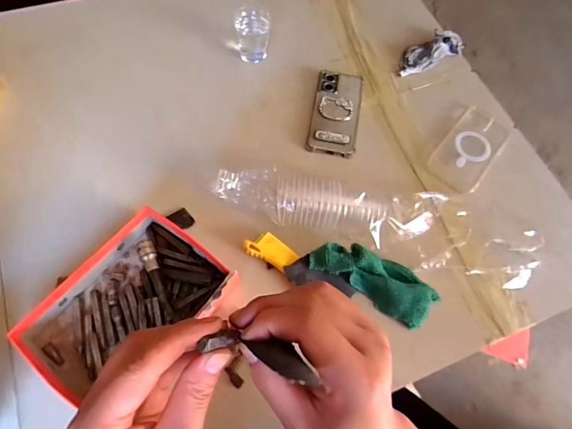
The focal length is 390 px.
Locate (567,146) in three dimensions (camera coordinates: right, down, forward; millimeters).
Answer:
(881, -213, 1202)

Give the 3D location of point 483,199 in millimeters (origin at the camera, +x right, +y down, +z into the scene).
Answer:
(294, -21, 573)

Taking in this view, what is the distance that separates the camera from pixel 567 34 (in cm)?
118.1

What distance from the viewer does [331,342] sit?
0.684 feet

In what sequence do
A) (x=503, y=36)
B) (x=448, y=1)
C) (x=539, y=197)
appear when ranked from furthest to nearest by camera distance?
1. (x=448, y=1)
2. (x=503, y=36)
3. (x=539, y=197)

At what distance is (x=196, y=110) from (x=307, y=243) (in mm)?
285

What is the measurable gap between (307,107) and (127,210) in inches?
12.44

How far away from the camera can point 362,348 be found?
0.220 m

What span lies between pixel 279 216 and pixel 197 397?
0.318 metres

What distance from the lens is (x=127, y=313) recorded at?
0.472 metres

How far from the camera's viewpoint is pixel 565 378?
0.834 meters

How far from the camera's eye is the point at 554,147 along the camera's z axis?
1.212m

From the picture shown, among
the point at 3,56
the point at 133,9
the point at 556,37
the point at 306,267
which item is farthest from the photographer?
the point at 556,37

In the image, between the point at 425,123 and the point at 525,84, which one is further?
the point at 525,84

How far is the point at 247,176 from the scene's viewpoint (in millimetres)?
529

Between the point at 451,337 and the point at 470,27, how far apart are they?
4.584 feet

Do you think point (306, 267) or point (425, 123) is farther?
point (425, 123)

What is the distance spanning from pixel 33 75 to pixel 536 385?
1.150 m

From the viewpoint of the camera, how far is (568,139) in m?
1.204

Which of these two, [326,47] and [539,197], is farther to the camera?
[326,47]

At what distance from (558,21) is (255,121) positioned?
117.4 cm

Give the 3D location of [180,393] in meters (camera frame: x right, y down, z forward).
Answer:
(-0.057, 0.098, 0.213)

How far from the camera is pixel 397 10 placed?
729 millimetres
